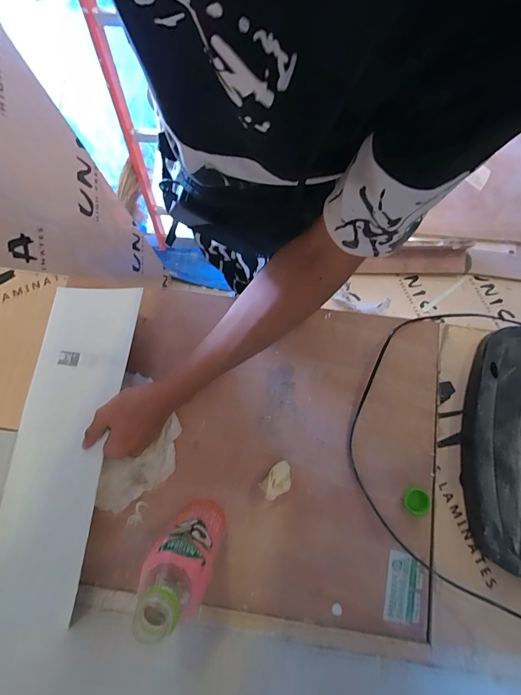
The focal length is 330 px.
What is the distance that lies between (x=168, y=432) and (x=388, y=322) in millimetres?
343

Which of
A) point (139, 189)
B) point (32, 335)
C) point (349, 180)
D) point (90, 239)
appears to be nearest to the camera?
point (349, 180)

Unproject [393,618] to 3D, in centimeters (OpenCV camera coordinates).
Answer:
(16.5, 33.5, 41.3)

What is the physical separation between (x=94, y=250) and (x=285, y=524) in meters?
0.89

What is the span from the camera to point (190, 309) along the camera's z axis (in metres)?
0.51

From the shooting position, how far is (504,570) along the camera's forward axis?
401 millimetres

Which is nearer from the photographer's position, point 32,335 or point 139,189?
point 32,335

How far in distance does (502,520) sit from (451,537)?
64 millimetres

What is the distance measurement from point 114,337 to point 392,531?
17.26 inches

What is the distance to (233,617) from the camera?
40.6 centimetres

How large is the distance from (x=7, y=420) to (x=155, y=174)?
1.41 metres

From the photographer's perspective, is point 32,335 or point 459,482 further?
point 32,335

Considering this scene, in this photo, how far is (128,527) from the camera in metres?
0.43

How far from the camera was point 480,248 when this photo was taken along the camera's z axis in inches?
53.61

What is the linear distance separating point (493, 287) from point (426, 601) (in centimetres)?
133.8

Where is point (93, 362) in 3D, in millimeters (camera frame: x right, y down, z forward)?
(-228, 21, 454)

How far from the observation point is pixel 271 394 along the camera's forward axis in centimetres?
46.8

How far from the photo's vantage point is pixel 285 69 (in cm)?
20.6

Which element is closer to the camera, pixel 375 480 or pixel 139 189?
pixel 375 480

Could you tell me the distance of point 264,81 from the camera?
0.669 ft

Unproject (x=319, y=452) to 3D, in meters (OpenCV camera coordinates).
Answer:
(0.079, 0.139, 0.444)

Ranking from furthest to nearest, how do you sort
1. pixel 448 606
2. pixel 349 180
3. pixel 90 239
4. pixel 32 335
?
pixel 90 239, pixel 32 335, pixel 448 606, pixel 349 180

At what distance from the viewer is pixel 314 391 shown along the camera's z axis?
1.517 ft
